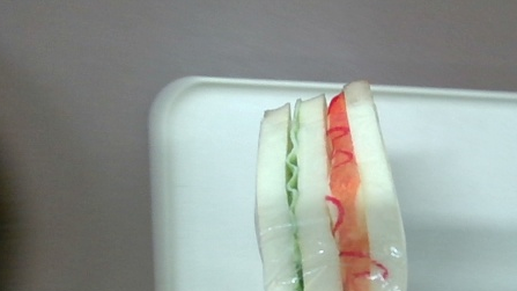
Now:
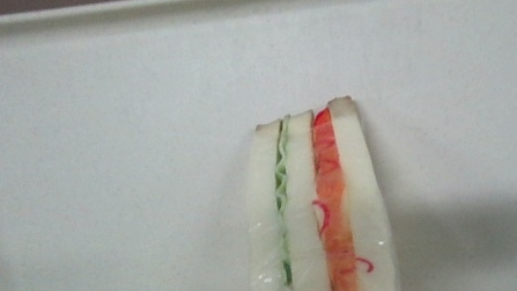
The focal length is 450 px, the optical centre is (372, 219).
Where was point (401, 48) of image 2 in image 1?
[473, 136]
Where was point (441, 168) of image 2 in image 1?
[483, 212]
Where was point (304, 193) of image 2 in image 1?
moved
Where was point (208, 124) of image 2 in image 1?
hidden
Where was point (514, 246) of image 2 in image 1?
out of view
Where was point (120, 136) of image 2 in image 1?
hidden
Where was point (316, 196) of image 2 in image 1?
moved
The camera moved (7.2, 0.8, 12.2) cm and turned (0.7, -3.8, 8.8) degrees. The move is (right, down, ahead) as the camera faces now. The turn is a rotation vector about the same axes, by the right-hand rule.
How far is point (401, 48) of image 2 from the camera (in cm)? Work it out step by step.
Match in image 1: (473, 136)
Lens distortion: small
Corrected for the turn = (473, 136) rotated by (-0.7, 3.8, -8.8) degrees = (491, 123)
Shift in x = 491 − 401 = 90 px
Pixels from centre = 491 − 372 = 119 px
Depth = (focal length × move right − pixels from centre × move ahead) ÷ shift = (450 × 7.2 − 119 × 12.2) ÷ 90 = (3240 − 1451.8) ÷ 90 = 1788.2 ÷ 90 = 19.9 cm
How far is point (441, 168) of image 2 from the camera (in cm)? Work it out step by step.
Match in image 1: (483, 212)
Lens distortion: small
Corrected for the turn = (483, 212) rotated by (-0.7, 3.8, -8.8) degrees = (513, 198)
Shift in x = 513 − 441 = 72 px
Pixels from centre = 513 − 372 = 141 px
Depth = (focal length × move right − pixels from centre × move ahead) ÷ shift = (450 × 7.2 − 141 × 12.2) ÷ 72 = (3240 − 1720.2) ÷ 72 = 1519.8 ÷ 72 = 21.1 cm
